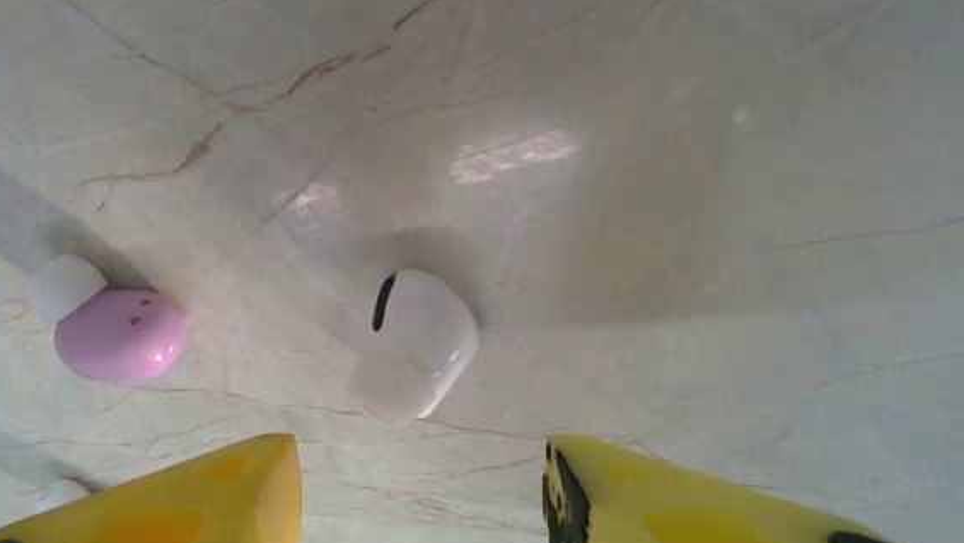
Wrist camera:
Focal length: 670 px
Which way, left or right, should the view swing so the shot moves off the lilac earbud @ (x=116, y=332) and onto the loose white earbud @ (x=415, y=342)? right
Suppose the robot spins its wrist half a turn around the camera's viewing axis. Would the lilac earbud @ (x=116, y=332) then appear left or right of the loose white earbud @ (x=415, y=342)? right
